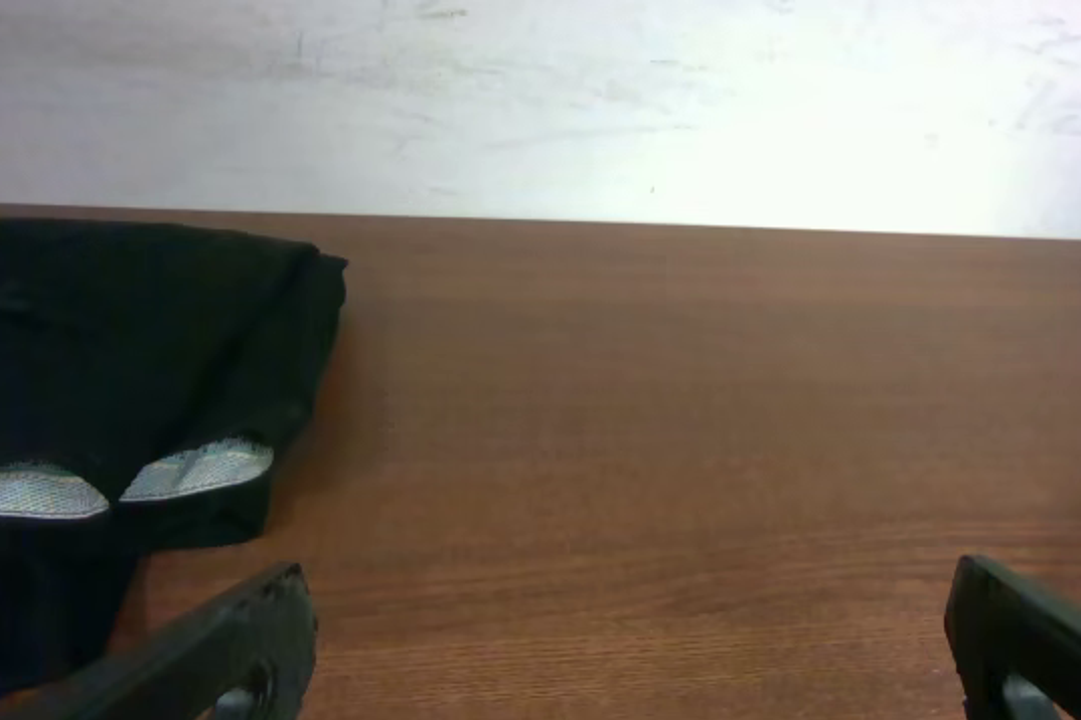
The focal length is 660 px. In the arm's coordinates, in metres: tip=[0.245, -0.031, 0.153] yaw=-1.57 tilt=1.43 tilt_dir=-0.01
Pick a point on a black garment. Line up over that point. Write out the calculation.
Black garment: at (162, 322)
Where the gripper would land: below the image
Gap right in the image ≈ -0.223 m
Gap up in the image ≈ 0.212 m
Image right, in the arm's axes = (cos(yaw), sin(yaw)) = (cos(-1.57), sin(-1.57)) = (0.001, -1.000)
Image up, in the arm's axes = (-sin(yaw), cos(yaw)) = (1.000, 0.001)
Move = gap right × image right + gap up × image up = -0.223 × (0.001, -1.000) + 0.212 × (1.000, 0.001) = (0.212, 0.223) m
Target = tip + move = (0.245, -0.031) + (0.212, 0.223) = (0.457, 0.192) m
Length of the move = √(0.212² + 0.223²) = 0.308 m
Lined up before moving (within 0.02 m)? 0.308 ≥ 0.02, so no
